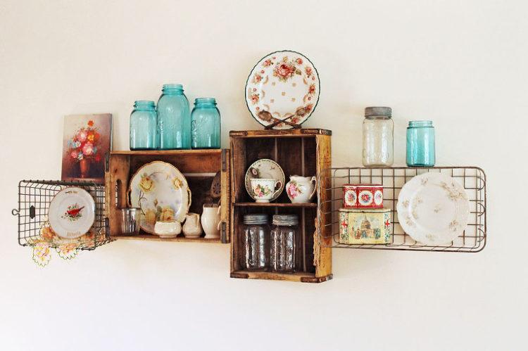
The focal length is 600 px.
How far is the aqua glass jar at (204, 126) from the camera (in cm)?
220.5
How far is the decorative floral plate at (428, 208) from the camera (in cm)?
192.3
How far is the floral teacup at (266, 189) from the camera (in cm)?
206.8
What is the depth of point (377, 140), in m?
2.00
